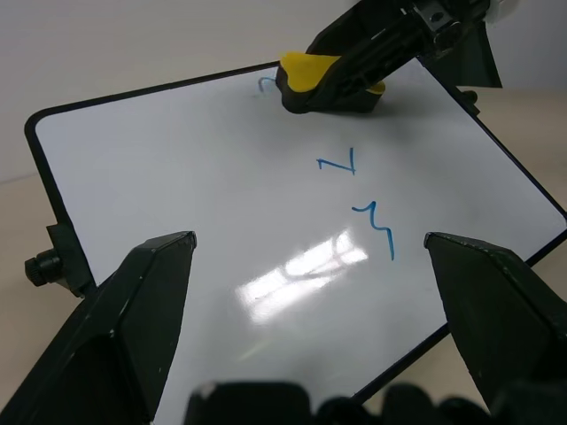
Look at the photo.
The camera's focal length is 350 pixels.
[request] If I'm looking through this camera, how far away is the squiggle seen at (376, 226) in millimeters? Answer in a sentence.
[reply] The z-distance from the camera to the squiggle seen at (376, 226) is 196 millimeters.
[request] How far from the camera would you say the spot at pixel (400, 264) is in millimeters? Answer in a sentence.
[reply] As far as I can tell, the spot at pixel (400, 264) is 186 millimeters from the camera.
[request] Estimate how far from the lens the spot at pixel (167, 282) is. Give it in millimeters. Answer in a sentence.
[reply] The spot at pixel (167, 282) has a depth from the camera of 82 millimeters.
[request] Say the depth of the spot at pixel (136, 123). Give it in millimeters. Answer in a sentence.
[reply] Measured from the camera, the spot at pixel (136, 123) is 195 millimeters away.
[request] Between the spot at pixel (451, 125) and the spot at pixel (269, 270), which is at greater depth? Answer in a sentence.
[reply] Out of the spot at pixel (451, 125) and the spot at pixel (269, 270), the one further from the camera is the spot at pixel (451, 125).
